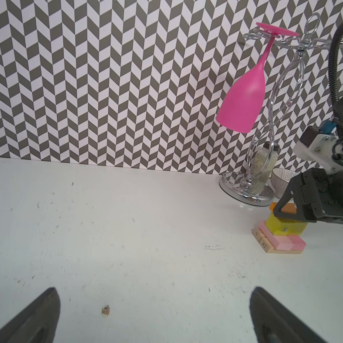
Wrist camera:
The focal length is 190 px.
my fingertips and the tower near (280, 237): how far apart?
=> 35.8 cm from the fingertips.
